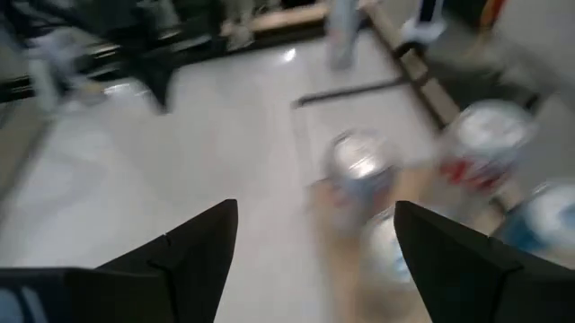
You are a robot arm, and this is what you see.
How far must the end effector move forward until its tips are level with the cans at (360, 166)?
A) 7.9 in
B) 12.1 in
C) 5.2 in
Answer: C
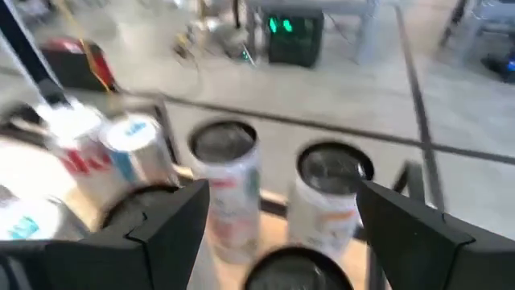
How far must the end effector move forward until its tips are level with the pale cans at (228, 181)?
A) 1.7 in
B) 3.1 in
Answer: B
